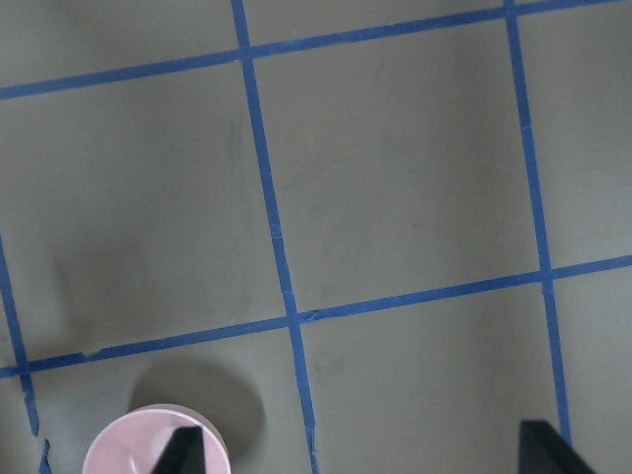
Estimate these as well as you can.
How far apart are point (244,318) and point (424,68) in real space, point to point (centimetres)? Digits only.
27.4
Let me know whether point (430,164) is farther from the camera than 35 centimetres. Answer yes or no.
Yes.
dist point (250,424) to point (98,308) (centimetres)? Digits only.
17.2
